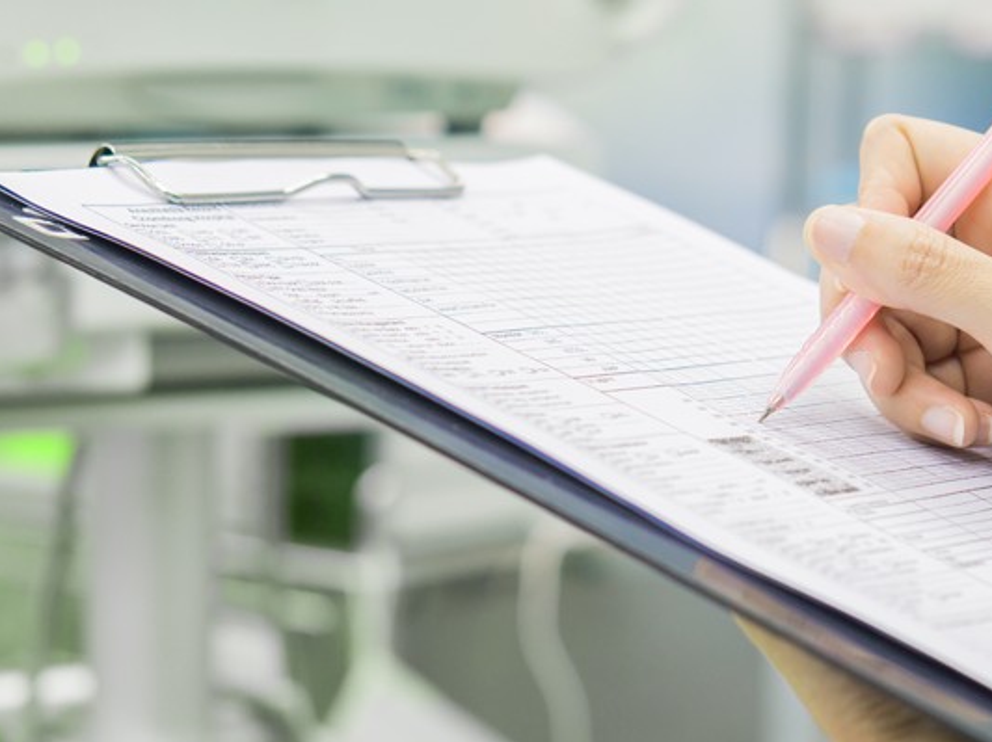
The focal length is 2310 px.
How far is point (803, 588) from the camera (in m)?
0.492
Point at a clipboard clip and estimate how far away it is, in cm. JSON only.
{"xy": [280, 151], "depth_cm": 66.6}
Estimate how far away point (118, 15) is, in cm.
79.0
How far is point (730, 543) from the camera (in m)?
0.499
